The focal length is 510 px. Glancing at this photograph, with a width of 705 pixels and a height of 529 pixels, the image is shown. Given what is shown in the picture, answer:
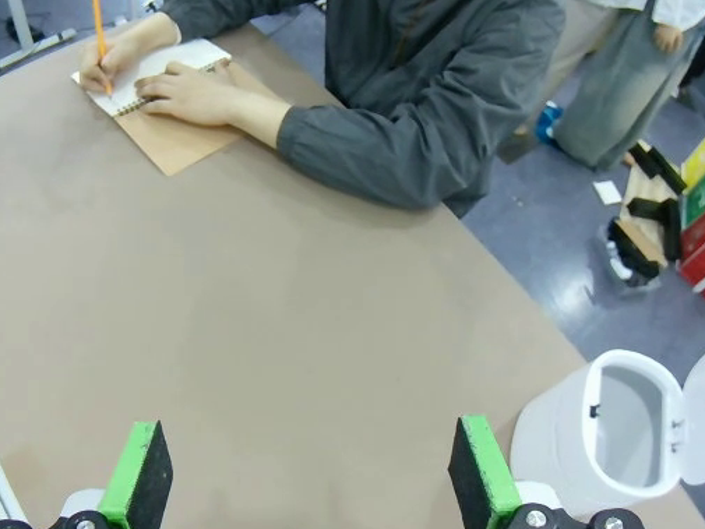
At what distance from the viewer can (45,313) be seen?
0.47m

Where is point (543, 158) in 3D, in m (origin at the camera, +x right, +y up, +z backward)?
(0.860, 0.479, -2.134)

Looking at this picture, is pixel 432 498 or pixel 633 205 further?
pixel 633 205

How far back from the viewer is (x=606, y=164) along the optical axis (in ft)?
6.89

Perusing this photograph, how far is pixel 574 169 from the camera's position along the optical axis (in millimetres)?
2141

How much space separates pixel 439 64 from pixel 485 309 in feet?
1.06

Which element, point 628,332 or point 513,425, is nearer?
point 513,425

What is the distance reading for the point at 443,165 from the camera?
1.846ft

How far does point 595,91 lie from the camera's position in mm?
1814

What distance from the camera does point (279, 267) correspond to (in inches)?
21.72

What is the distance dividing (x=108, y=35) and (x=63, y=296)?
1.625 ft

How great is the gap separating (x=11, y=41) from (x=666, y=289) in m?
3.29

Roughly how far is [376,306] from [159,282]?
0.23 meters

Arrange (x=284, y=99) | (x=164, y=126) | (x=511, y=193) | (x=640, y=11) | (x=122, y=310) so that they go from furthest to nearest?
(x=511, y=193) > (x=640, y=11) > (x=284, y=99) > (x=164, y=126) > (x=122, y=310)

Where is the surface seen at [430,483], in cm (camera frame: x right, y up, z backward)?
(7.8, -21.1, -45.6)

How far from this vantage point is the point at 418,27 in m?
0.64

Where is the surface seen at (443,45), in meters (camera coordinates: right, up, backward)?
(0.121, 0.286, -0.614)

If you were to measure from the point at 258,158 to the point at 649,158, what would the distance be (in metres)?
2.32

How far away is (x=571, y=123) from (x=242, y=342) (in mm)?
1998

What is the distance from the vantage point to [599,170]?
7.114 feet

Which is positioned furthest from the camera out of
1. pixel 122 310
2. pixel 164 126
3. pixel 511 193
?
pixel 511 193

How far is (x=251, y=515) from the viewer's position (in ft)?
1.35

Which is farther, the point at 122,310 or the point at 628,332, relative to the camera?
the point at 628,332
